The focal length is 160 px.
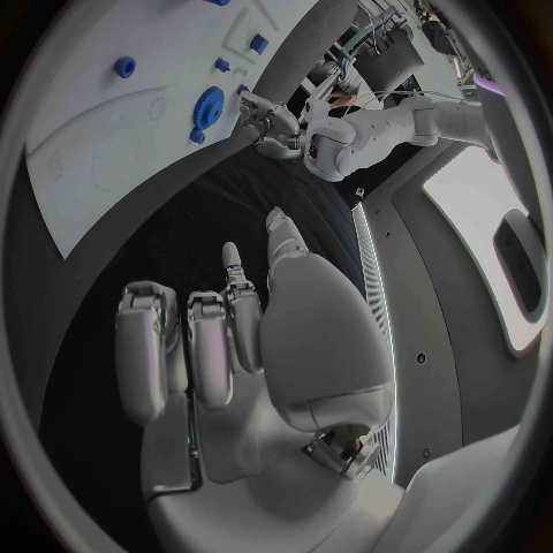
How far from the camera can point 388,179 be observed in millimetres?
2219

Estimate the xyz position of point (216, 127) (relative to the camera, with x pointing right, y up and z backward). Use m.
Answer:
(-0.115, 0.246, -0.252)

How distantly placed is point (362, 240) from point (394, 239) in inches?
23.69

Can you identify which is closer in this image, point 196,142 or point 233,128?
point 196,142

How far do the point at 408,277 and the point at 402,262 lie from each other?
7.89 inches

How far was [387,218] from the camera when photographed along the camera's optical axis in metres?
1.898

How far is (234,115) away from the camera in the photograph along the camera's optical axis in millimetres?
278

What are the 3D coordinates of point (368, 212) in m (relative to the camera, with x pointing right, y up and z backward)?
(1.724, 0.921, -2.390)

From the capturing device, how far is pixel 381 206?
2.120m

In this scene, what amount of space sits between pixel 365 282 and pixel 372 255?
0.382 meters

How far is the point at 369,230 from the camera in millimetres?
2167

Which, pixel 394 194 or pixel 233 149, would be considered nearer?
pixel 233 149

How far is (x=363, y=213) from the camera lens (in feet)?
7.998

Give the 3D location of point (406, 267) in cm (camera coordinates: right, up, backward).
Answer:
(147.6, 7.7, -133.5)

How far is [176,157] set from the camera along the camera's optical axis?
0.672ft

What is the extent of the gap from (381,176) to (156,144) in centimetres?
340.4

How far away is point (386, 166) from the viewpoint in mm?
2150

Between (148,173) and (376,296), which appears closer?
(148,173)

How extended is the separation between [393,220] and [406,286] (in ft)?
3.168

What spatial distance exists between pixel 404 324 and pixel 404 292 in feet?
0.966

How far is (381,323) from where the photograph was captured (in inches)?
51.09

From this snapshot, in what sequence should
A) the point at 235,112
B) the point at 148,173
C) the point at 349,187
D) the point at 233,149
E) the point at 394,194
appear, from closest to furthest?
the point at 148,173
the point at 235,112
the point at 233,149
the point at 394,194
the point at 349,187

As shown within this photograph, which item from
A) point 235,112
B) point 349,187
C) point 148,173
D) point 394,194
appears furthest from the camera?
point 349,187
